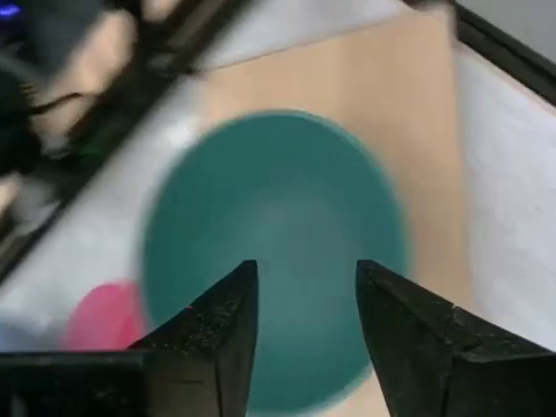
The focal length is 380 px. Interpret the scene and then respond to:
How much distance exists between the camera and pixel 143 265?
0.753ft

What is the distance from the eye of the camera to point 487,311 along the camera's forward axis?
238 mm

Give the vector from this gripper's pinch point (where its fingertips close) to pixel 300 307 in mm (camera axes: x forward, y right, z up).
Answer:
(137, 6, -45)

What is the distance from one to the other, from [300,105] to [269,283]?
0.136 m

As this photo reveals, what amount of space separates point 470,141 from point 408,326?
0.233 metres

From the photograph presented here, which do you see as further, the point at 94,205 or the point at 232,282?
the point at 94,205

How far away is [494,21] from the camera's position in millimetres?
285

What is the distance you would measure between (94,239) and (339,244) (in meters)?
0.316

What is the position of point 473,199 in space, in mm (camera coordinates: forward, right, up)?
(256, 133, 6)

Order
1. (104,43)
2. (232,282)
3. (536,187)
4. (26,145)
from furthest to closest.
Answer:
1. (104,43)
2. (26,145)
3. (536,187)
4. (232,282)

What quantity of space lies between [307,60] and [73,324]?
318mm

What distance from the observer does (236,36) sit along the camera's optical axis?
1.285 feet

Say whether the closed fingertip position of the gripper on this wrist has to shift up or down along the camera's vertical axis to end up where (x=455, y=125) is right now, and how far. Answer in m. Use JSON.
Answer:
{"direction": "up", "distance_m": 0.072}

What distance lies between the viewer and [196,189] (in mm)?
247

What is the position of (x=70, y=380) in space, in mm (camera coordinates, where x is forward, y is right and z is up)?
(35, -20, -16)

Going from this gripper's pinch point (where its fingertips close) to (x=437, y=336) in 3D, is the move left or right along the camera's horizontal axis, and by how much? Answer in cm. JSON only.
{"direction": "right", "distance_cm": 1.9}

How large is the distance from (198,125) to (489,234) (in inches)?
11.18

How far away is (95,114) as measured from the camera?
0.452 metres

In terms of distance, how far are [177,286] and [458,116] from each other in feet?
0.682

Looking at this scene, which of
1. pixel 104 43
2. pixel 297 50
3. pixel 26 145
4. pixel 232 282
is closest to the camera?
pixel 232 282

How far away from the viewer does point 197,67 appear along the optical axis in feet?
1.337

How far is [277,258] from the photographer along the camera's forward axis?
0.852ft

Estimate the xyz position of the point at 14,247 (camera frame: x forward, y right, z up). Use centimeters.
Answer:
(47.7, -34.3, -5.1)

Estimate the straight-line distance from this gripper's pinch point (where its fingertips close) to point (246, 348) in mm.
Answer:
33

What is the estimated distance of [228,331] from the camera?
0.065 meters

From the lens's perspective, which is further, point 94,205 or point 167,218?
point 94,205

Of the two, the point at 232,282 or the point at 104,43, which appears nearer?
the point at 232,282
